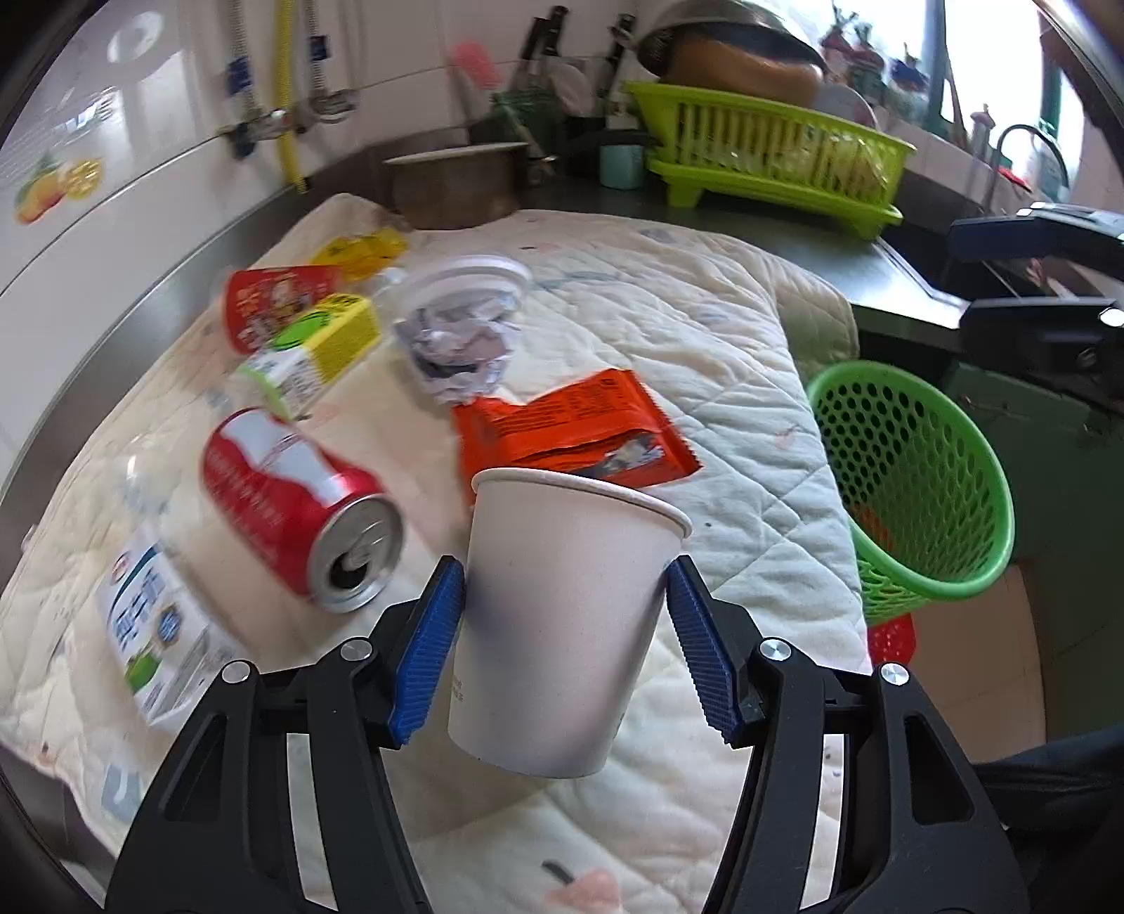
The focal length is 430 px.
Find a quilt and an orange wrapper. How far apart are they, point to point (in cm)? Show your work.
Quilt: pixel (668, 296), depth ~ 32.6 cm
Orange wrapper: pixel (570, 429), depth ~ 20.0 cm
Difference across the image ~ 14.1 cm
Depth difference = 32.6 - 20.0 = 12.6 cm
Straight-line distance = sqrt(difference across the image**2 + depth difference**2) = sqrt(14.1**2 + 12.6**2) = 18.9 cm
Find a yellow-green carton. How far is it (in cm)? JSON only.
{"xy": [310, 352], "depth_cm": 24.3}
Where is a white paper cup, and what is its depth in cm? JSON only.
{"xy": [563, 619], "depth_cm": 10.2}
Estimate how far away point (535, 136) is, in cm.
54.9
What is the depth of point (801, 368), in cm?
41.6
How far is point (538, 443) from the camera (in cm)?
19.4
